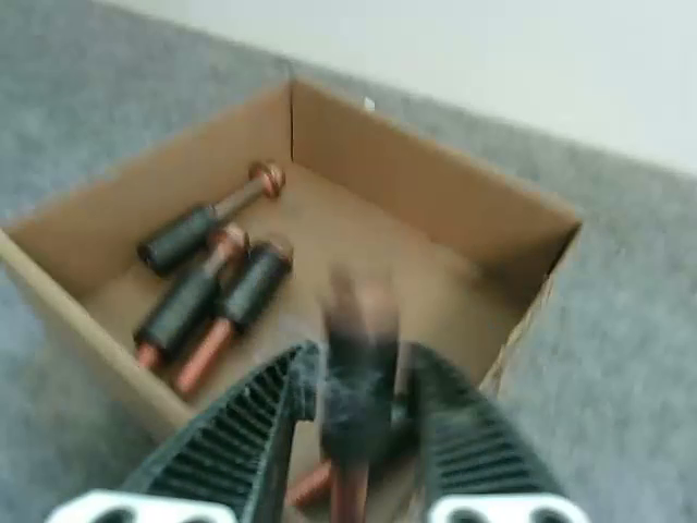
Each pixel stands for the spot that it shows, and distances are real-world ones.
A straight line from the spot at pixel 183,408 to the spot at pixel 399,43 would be two hundred seventy-six millimetres long.
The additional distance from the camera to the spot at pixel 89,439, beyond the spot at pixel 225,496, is ninety-two millimetres.
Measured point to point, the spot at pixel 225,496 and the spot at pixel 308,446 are one hundred millimetres apart.
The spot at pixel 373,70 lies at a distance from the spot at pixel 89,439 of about two hundred eighty-one millimetres.
